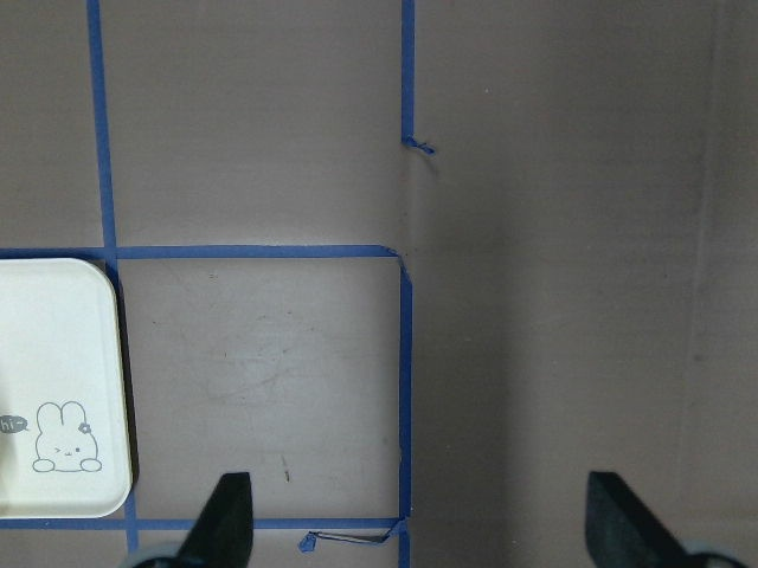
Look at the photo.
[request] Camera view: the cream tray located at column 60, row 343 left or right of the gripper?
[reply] left
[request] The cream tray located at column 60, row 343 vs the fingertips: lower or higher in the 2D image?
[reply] higher
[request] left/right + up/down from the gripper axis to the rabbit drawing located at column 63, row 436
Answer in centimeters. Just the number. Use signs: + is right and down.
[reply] [-28.8, 10.5]
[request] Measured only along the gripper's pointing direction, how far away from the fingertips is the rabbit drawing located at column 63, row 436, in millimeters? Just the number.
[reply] 297
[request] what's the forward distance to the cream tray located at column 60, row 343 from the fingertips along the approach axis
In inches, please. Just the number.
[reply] 11.6
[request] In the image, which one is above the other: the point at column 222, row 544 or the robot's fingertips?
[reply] the robot's fingertips
